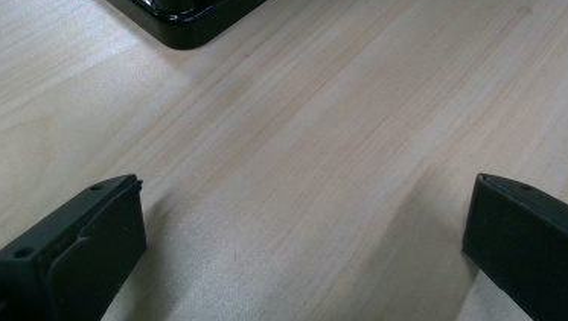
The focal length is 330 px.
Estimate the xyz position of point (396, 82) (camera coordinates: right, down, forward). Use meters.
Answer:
(0.042, -0.029, 0.126)

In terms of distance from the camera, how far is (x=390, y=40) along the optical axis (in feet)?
0.447

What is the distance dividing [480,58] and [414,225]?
0.078 m

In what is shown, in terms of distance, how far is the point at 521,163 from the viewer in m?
0.112

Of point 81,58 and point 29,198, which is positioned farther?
point 81,58

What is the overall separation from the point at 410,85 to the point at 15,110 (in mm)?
144

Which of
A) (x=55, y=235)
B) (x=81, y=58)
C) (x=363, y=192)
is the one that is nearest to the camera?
(x=55, y=235)

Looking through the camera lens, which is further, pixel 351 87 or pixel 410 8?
pixel 410 8

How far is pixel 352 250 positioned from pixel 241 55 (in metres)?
0.083

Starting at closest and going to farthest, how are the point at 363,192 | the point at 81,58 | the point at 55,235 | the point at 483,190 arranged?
the point at 55,235
the point at 483,190
the point at 363,192
the point at 81,58

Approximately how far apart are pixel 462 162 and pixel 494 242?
0.039 m

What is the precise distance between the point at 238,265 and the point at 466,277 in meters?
0.065

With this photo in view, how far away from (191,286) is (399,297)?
2.27 inches

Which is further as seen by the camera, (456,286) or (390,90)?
(390,90)

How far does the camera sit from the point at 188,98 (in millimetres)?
119

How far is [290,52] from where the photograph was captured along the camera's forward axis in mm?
131

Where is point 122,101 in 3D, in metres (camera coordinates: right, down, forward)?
(-0.059, -0.022, 0.117)

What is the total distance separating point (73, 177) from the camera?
10.3 centimetres

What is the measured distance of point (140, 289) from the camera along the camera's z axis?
8.9cm

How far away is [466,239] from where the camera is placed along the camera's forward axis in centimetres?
9.2

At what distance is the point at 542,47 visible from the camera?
13.7 centimetres

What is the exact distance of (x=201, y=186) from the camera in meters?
0.104

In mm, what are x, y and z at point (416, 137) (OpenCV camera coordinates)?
(45, -8, 115)
